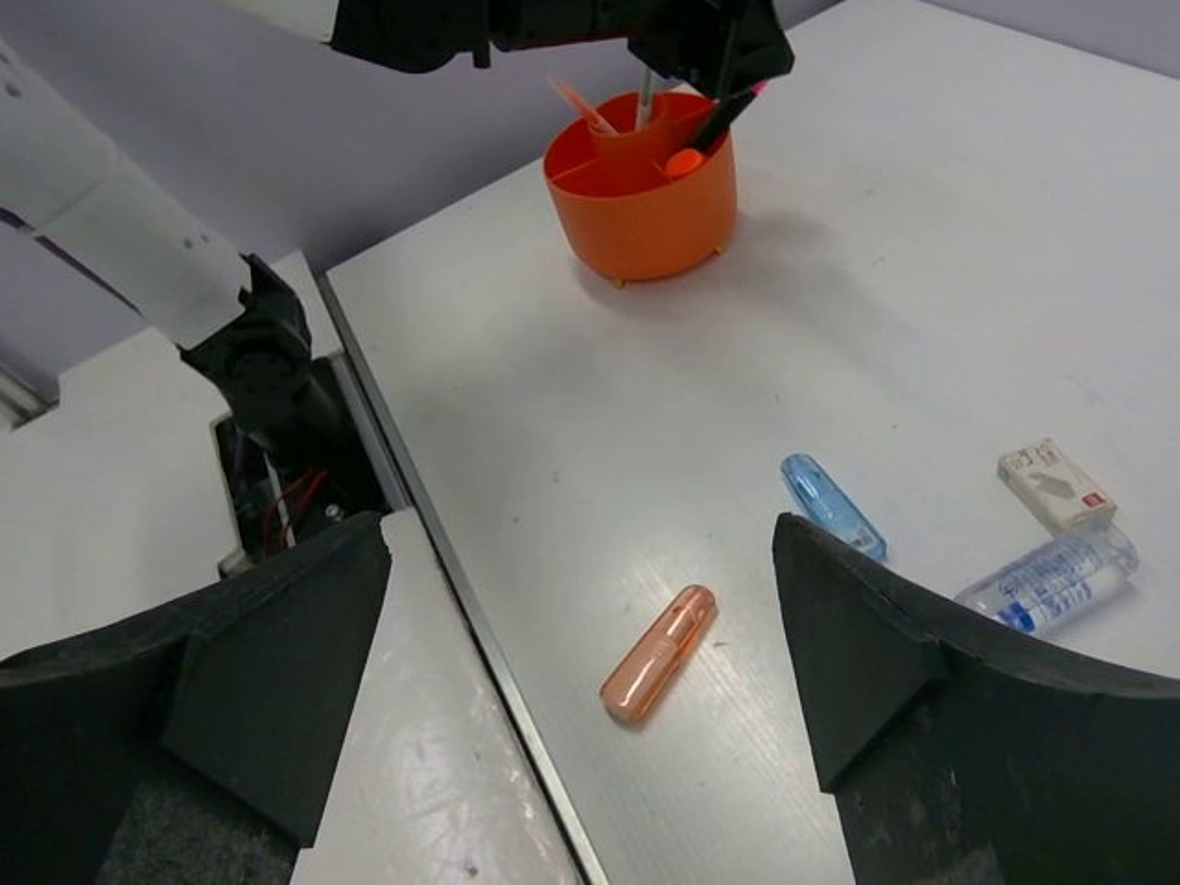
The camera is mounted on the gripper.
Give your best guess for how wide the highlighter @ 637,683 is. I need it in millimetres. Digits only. 25
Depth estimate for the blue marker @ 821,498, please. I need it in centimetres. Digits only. 42.0
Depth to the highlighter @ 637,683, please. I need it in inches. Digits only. 15.0
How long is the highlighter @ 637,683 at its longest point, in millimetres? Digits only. 85
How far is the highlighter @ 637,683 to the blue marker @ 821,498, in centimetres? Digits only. 14.9
